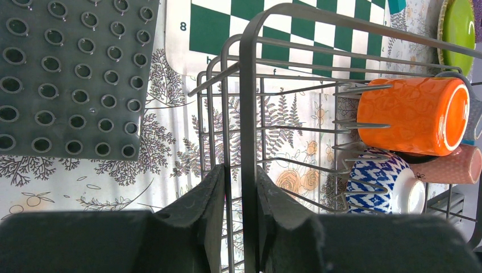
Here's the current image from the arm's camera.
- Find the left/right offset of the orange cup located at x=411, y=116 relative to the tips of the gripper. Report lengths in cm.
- It's 18.0 centimetres right.
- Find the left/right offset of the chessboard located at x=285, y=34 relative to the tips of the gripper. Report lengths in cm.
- It's 4.6 centimetres right.
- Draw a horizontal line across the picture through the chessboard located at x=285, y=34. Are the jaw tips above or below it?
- In the picture, the jaw tips are below the chessboard located at x=285, y=34.
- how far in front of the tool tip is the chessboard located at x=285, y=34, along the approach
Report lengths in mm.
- 163 millimetres from the fingertips.
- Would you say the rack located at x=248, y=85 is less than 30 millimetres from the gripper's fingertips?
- no
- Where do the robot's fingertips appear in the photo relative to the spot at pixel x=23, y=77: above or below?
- In the photo, the robot's fingertips are below the spot at pixel x=23, y=77.
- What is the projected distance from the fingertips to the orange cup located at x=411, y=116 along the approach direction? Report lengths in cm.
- About 10.0 centimetres.
